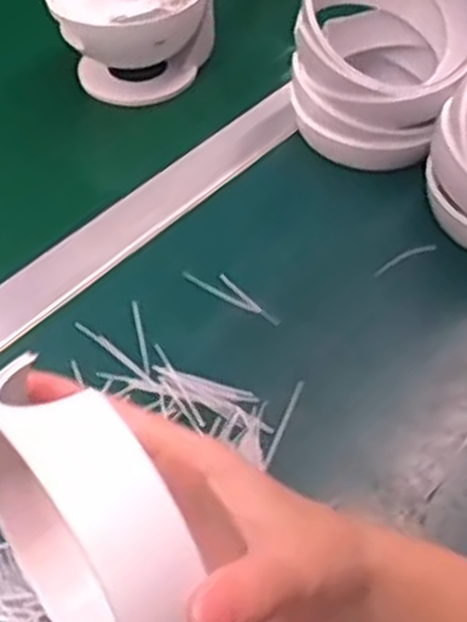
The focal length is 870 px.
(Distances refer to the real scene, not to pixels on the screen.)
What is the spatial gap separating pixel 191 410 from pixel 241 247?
0.118 meters

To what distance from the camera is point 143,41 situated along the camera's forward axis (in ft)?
1.973

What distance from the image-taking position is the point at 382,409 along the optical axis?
470 millimetres

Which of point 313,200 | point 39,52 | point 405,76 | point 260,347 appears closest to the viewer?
point 260,347

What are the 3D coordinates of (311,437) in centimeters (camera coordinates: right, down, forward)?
(4.0, 6.5, 45.8)

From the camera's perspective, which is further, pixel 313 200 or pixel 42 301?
pixel 313 200

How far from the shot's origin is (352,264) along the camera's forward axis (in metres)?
0.535

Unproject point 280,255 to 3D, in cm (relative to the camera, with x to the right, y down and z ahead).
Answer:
(2.9, -3.4, 53.8)

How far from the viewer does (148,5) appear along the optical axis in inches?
23.96

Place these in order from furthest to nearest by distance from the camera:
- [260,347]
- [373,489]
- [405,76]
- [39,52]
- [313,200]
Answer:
[39,52] → [405,76] → [313,200] → [260,347] → [373,489]

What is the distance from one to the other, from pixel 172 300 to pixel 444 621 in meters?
0.258

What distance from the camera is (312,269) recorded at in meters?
0.531

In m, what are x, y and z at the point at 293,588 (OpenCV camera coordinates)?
(0.017, 0.080, 0.260)

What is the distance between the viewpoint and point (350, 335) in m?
0.502

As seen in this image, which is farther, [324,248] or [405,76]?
[405,76]

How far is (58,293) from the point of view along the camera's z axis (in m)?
0.518

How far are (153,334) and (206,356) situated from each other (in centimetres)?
3.3

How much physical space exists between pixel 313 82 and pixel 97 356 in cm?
22.8

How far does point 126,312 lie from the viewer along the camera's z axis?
511mm

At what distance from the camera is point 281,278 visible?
1.725ft

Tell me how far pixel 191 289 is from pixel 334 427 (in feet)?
0.408

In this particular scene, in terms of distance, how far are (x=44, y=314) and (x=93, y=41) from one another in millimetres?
213

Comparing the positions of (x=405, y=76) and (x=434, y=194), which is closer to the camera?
(x=434, y=194)
